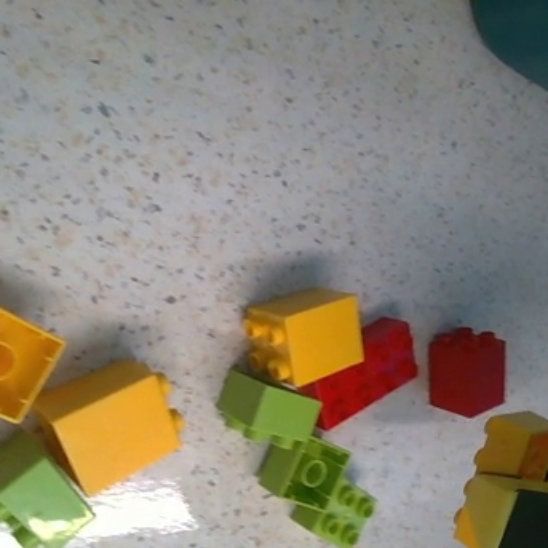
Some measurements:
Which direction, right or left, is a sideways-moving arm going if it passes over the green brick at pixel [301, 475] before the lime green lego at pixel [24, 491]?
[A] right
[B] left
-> B
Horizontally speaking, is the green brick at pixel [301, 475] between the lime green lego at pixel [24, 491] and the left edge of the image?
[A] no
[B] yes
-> A
